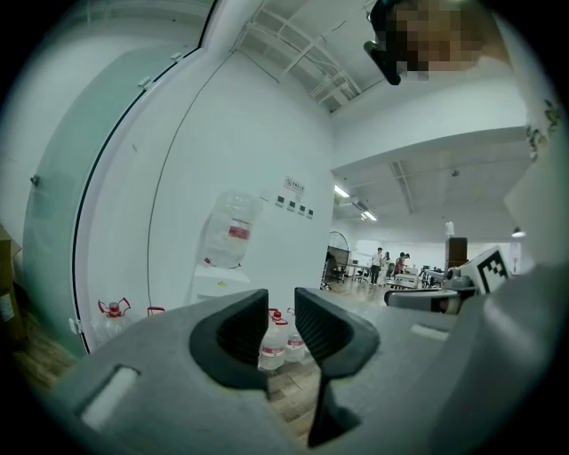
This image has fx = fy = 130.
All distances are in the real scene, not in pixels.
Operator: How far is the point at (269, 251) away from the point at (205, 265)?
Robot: Close to 54.9 cm.
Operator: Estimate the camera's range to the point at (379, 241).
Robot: It's about 529.3 cm away.
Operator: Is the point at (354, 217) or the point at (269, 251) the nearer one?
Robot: Going with the point at (269, 251).
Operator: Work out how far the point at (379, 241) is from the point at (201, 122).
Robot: Somewhere around 681.0 cm.
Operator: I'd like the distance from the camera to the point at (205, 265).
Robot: I'd estimate 69.1 cm.
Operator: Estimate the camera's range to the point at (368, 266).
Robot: Its depth is about 503.3 cm.
